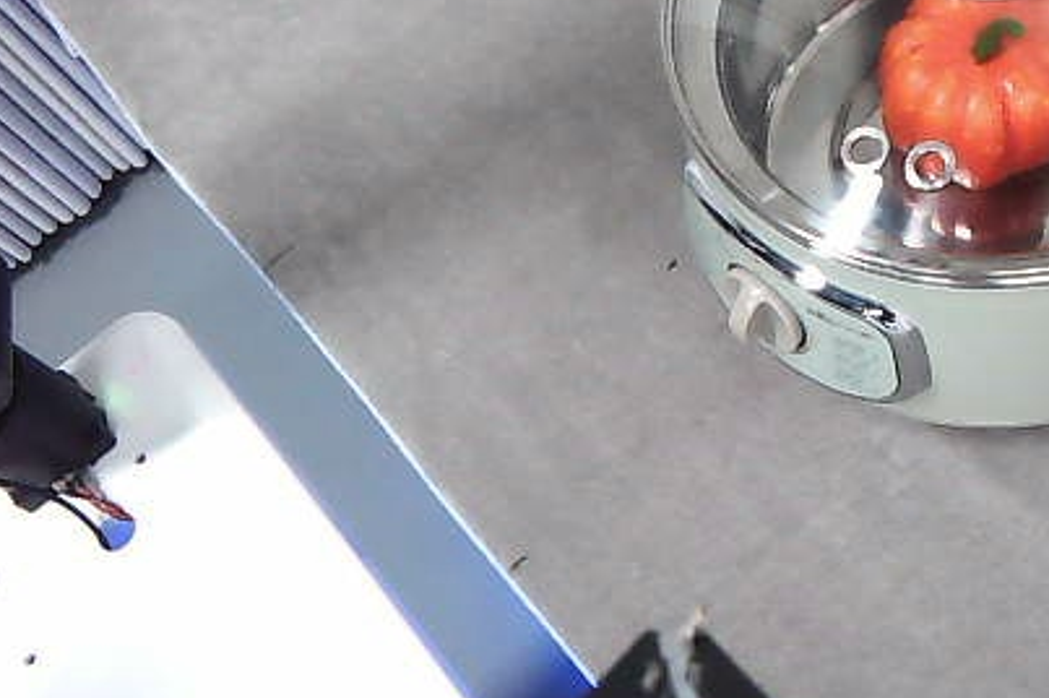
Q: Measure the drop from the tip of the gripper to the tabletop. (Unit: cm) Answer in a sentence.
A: The tips are 33.8 centimetres up.
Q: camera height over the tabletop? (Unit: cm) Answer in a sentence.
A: It's 46.9 centimetres up.
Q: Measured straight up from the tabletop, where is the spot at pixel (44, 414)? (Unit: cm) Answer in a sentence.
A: Its height is 4.9 centimetres.
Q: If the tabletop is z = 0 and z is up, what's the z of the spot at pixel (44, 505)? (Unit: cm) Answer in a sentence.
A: It's 0.0 centimetres up.
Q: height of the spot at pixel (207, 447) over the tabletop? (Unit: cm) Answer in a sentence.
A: It's 0.0 centimetres up.
